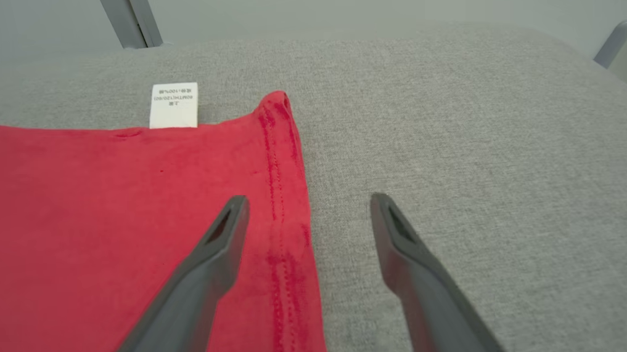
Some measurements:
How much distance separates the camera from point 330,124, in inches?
Roughly 7 in
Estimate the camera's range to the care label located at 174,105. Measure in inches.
Roughly 7 in
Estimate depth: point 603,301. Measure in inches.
Roughly 5 in
